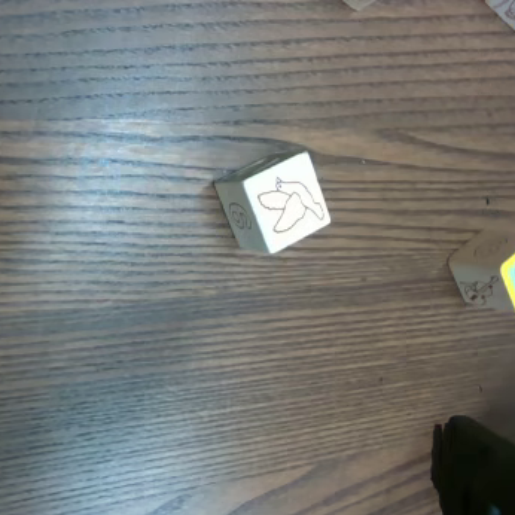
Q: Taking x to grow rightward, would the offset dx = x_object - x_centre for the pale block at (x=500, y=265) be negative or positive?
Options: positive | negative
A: positive
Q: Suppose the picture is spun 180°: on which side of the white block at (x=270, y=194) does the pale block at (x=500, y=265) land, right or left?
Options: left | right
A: left
